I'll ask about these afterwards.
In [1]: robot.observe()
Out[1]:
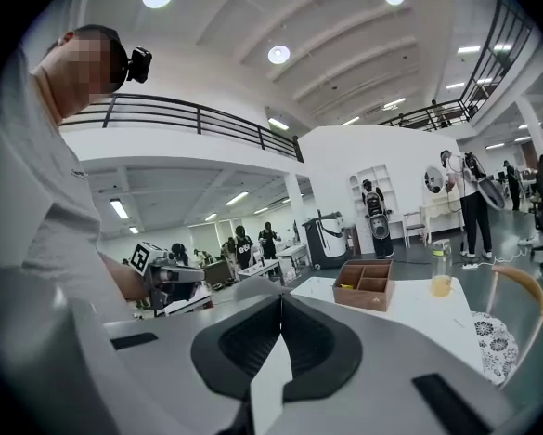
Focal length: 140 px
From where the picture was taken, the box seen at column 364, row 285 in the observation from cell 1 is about 0.4 meters away.
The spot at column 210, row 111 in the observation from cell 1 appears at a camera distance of 2.4 meters.
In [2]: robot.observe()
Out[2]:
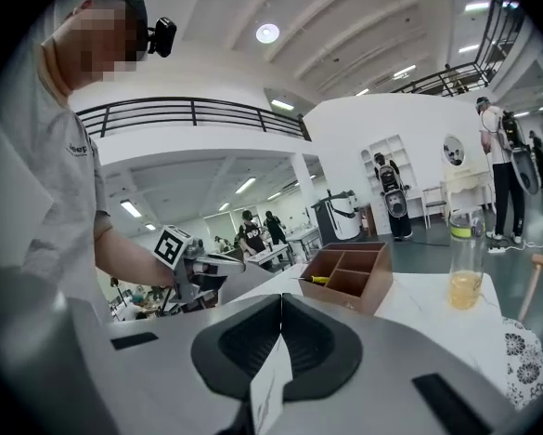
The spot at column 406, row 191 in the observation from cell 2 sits 1.9 meters from the camera.
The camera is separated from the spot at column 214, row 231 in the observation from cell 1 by 6.9 meters.
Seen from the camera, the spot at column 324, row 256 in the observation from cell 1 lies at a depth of 2.6 meters.
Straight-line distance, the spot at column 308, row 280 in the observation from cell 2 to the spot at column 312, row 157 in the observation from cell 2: 4.0 meters.
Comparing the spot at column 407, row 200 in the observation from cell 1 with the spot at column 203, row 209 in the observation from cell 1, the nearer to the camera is the spot at column 407, row 200 in the observation from cell 1.
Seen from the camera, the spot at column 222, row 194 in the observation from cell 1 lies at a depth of 4.3 meters.
